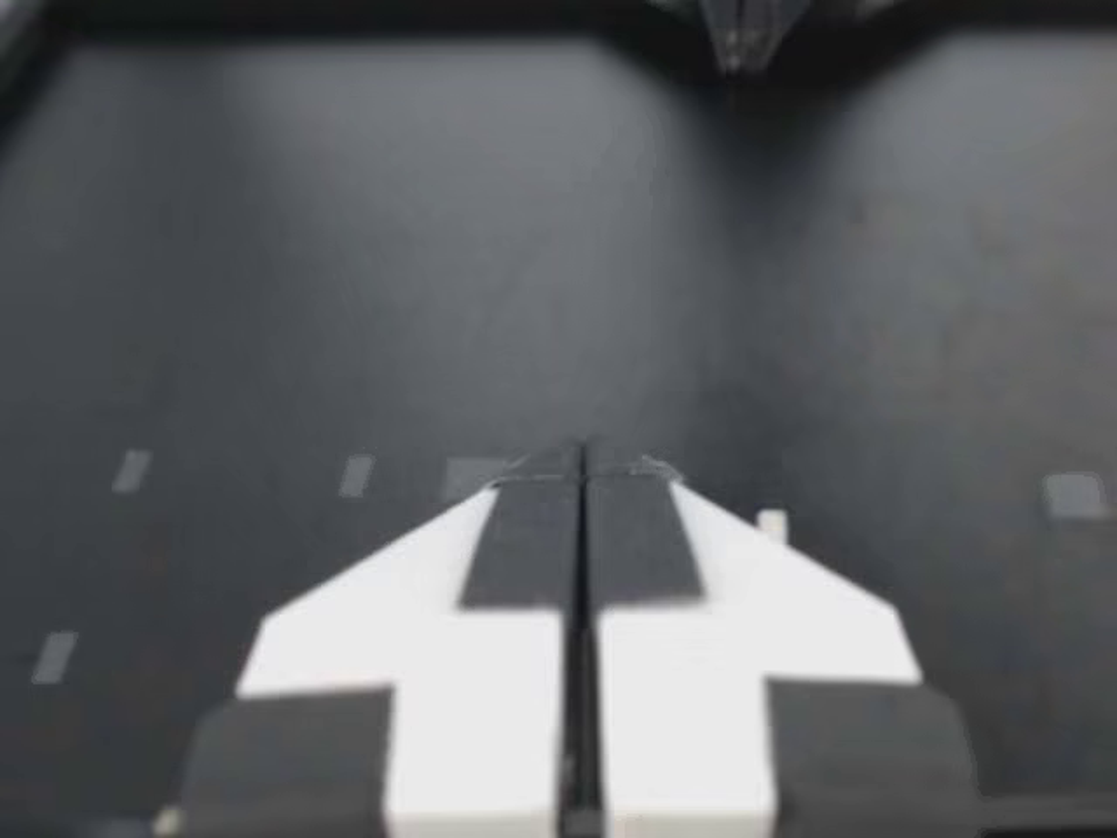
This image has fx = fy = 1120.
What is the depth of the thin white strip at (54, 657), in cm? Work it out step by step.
True size: about 1.8 cm
Opposite edges: (44, 684), (64, 632)
Size in the image = sqrt((64 - 44)^2 + (684 - 632)^2) = 56 px
Distance = focal length * true size / size in the image = 1120 * 1.8 / 56 = 36.0 cm
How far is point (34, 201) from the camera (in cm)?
54.1
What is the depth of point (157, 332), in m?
0.474
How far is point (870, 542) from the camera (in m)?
0.377
